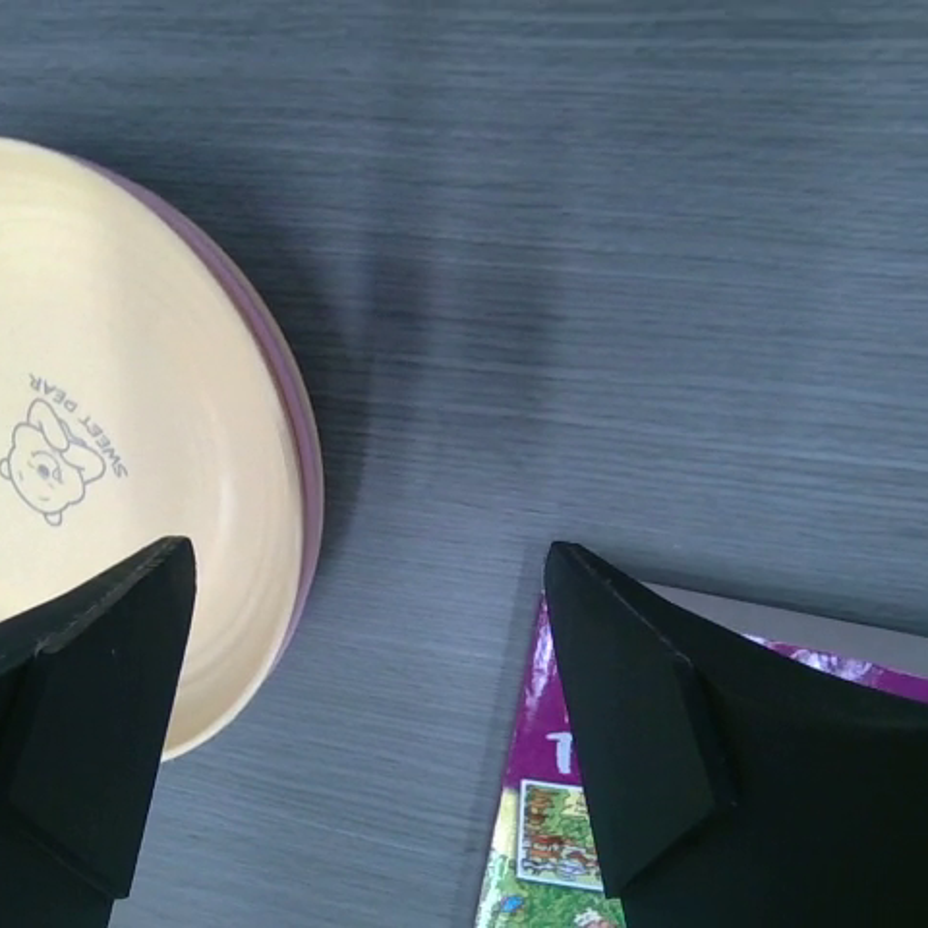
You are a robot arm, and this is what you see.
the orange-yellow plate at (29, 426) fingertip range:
16.1 cm.
